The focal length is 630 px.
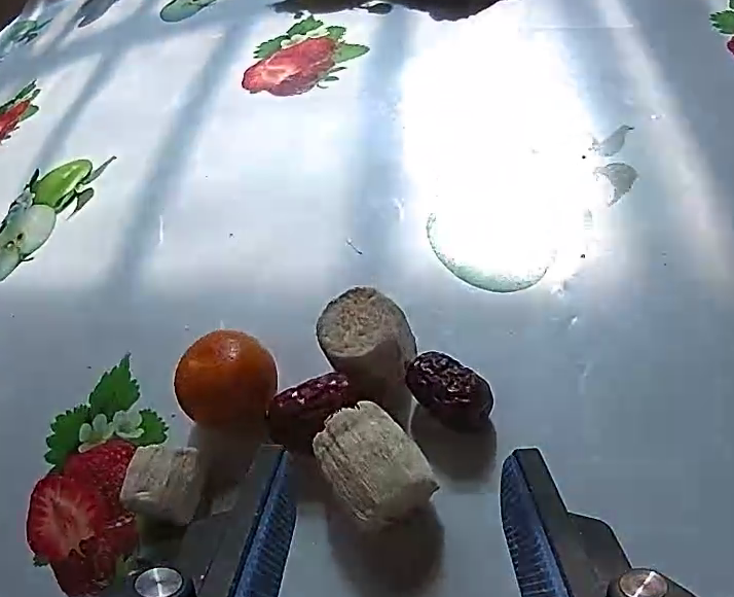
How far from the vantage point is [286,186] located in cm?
26.2

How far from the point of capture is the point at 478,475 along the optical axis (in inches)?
6.56

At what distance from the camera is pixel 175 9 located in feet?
1.450

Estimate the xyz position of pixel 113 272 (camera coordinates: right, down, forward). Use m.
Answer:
(-0.111, -0.011, 0.262)

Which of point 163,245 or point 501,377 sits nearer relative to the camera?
point 501,377

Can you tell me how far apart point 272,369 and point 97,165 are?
0.204 m

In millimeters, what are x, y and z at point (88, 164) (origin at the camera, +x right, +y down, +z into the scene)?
(-158, -76, 328)

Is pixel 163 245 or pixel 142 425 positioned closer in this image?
pixel 142 425

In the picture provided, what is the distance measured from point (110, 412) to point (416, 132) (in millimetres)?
167

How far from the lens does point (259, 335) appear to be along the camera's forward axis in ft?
0.712

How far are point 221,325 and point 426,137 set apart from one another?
0.375ft

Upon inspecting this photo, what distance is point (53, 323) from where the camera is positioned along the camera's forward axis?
0.254 m

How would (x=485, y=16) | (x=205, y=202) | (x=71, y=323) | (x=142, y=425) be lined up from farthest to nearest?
(x=485, y=16) → (x=205, y=202) → (x=71, y=323) → (x=142, y=425)

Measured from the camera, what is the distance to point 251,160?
0.919ft

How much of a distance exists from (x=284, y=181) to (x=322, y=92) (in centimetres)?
6.4

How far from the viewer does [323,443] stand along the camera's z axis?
162 mm

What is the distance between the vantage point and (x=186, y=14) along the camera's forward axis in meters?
0.427

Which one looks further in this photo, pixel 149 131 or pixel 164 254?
pixel 149 131

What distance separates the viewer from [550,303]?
0.194 m

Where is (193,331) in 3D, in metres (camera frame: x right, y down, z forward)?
(-0.064, 0.012, 0.226)

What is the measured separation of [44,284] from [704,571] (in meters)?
0.287

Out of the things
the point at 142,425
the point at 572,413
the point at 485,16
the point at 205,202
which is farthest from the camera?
the point at 485,16

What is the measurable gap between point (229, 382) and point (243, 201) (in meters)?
0.106
